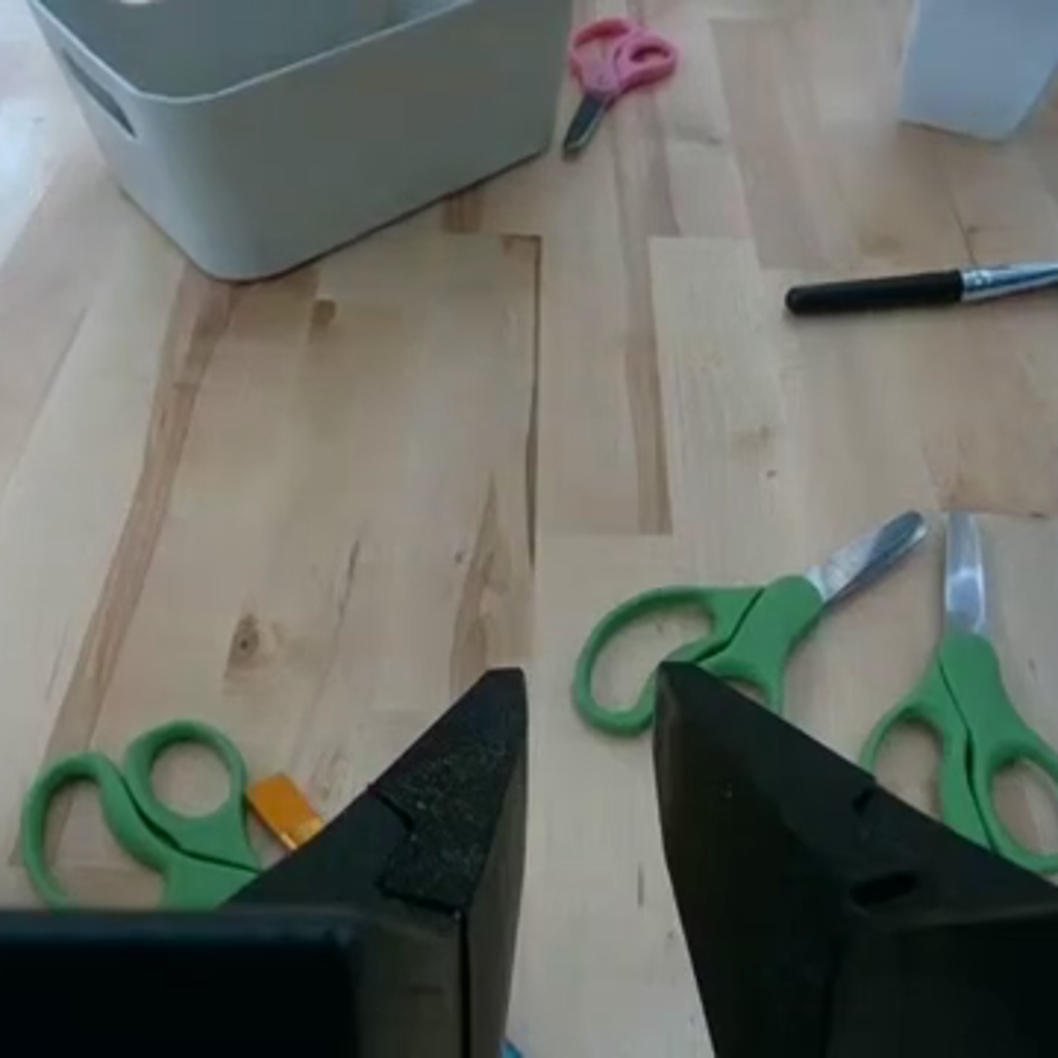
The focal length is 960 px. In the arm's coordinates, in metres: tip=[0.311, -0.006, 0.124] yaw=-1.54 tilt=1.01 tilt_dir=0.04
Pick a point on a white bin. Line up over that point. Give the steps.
White bin: at (292, 116)
Spot straight below the gripper: (554, 989)
Gap right in the picture ≈ -0.086 m
Gap up in the picture ≈ 0.265 m
Picture right, in the arm's axes = (cos(yaw), sin(yaw)) = (cos(-1.54), sin(-1.54)) = (0.031, -1.000)
Picture up, in the arm's axes = (-sin(yaw), cos(yaw)) = (1.000, 0.031)
Move = gap right · picture right + gap up · picture up = -0.086 · (0.031, -1.000) + 0.265 · (1.000, 0.031) = (0.262, 0.094) m
Target = tip + move = (0.311, -0.006) + (0.262, 0.094) = (0.573, 0.088) m
Length of the move = √(0.262² + 0.094²) = 0.278 m
Already lined up (within 0.02 m)? 0.278 ≥ 0.02, so no
